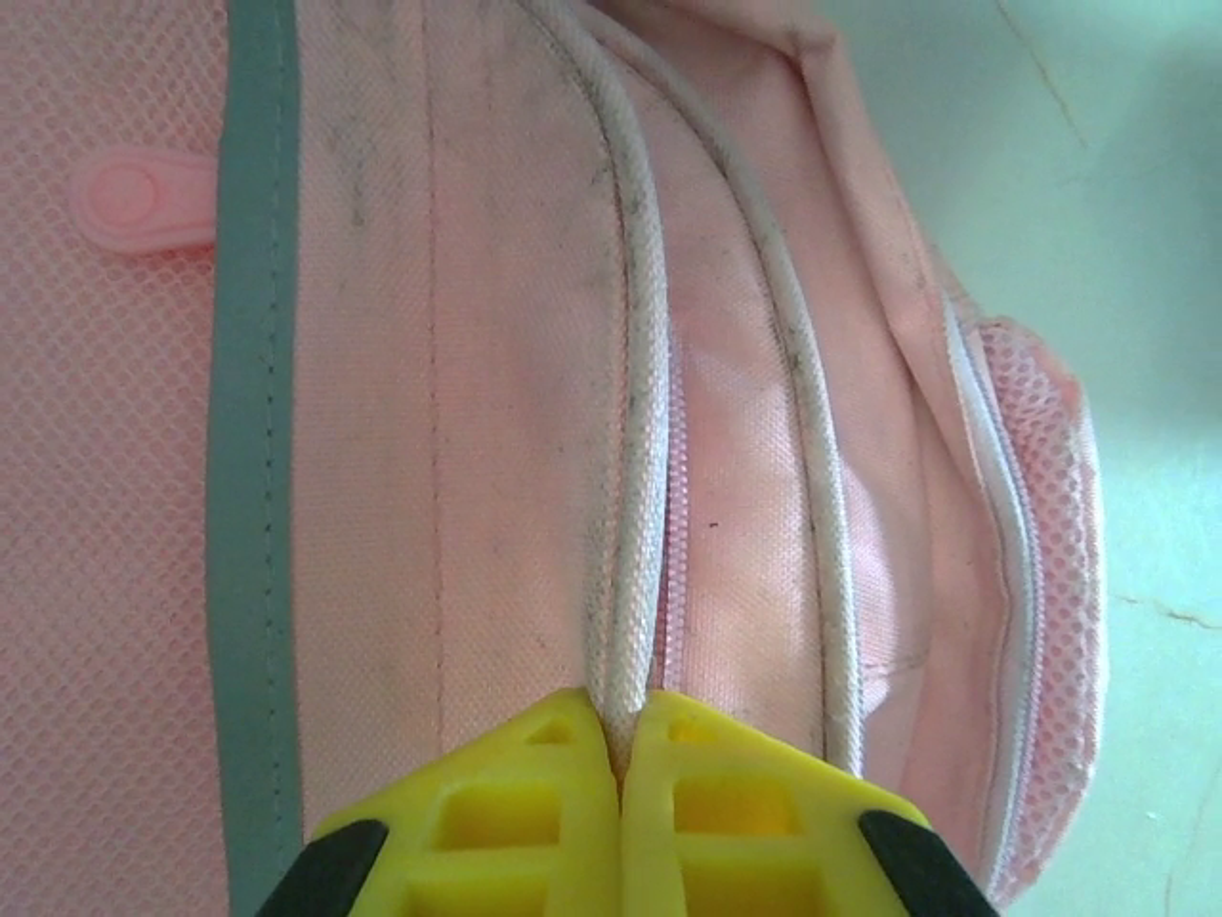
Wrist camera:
**Question:** For the pink plastic buckle at pixel [138, 199], is its width over 0.74 centimetres?
**Answer:** yes

**Question:** Compute the depth of the grey strip at pixel [256, 209] in camera coordinates. A rough figure will do.
**Answer:** Around 10 centimetres.

**Question:** How far is the bag at pixel [608, 390] from where the picture was taken? A rough figure will do.
**Answer:** I'd say 10 centimetres.

